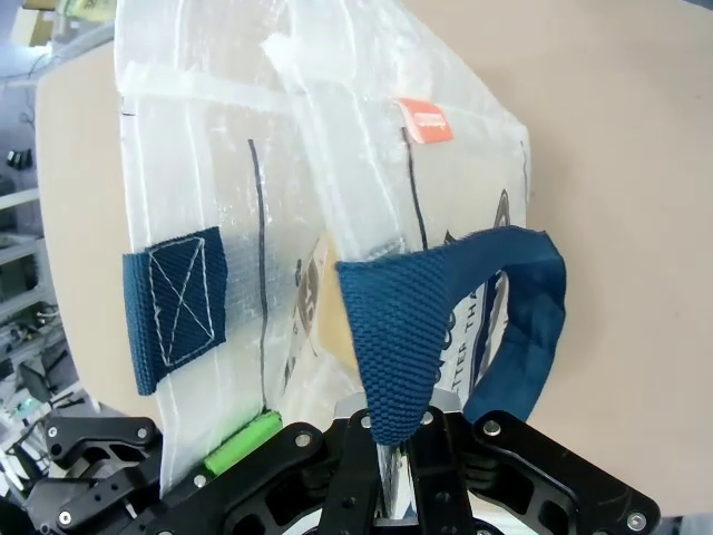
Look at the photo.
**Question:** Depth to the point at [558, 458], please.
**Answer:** 0.081 meters

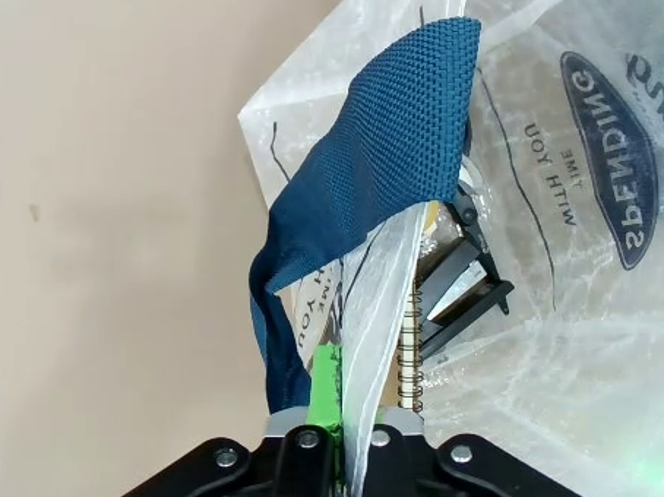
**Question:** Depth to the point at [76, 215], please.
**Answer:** 0.368 meters

